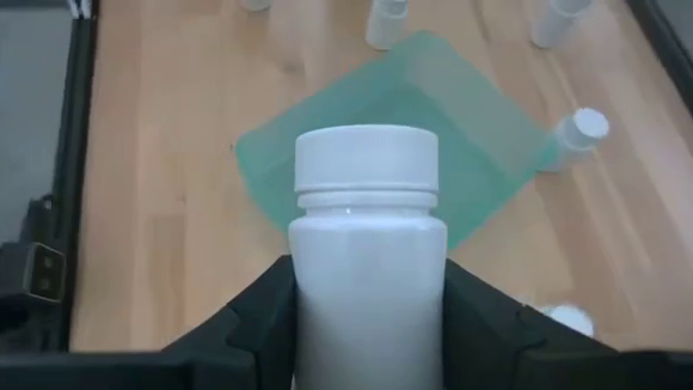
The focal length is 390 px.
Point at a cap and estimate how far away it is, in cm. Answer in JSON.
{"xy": [367, 160], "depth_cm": 8.4}
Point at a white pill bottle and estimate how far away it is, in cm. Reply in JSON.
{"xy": [368, 275], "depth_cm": 8.1}
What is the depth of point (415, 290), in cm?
8.3
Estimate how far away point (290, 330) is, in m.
0.086
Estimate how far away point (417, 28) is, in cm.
51.6
